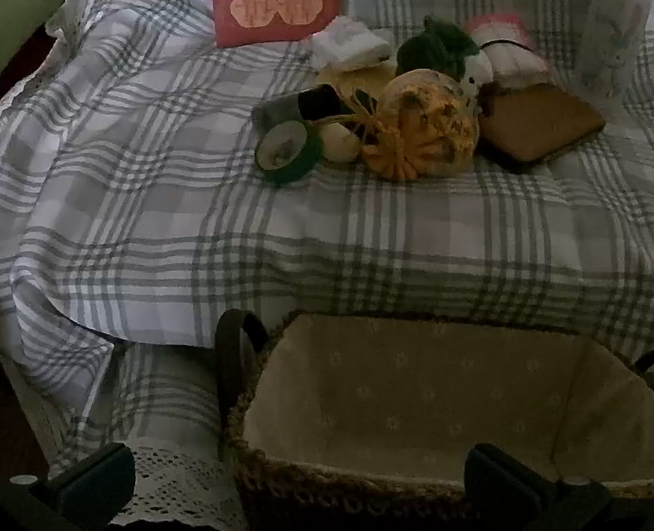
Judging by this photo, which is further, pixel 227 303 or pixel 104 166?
pixel 104 166

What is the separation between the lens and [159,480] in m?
0.274

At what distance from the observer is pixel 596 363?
31.5 cm

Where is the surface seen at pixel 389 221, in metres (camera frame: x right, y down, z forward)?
(0.041, -0.029, 0.330)

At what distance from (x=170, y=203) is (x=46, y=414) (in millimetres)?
236

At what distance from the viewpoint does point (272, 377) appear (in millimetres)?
269

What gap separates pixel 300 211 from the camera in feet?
1.101

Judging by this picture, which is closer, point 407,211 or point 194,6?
point 407,211

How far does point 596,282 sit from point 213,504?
0.283 m

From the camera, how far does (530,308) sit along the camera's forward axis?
329 millimetres

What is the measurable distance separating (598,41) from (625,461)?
40.6 centimetres

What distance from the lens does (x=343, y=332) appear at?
0.340m

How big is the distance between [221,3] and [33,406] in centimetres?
45.5

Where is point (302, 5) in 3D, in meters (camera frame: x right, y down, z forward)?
(-0.023, -0.288, 0.510)

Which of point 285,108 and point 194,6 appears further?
point 194,6

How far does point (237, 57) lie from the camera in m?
0.501

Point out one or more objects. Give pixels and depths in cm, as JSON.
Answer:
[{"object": "brown case", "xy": [541, 127], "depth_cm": 39.6}, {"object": "white folded cloth", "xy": [353, 46], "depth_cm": 40.4}, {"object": "green tape roll", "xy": [289, 151], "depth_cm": 35.1}, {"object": "orange patterned soft ball", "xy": [429, 124], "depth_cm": 33.9}, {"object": "red card", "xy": [275, 5], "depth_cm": 50.5}]

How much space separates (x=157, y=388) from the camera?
0.324 m
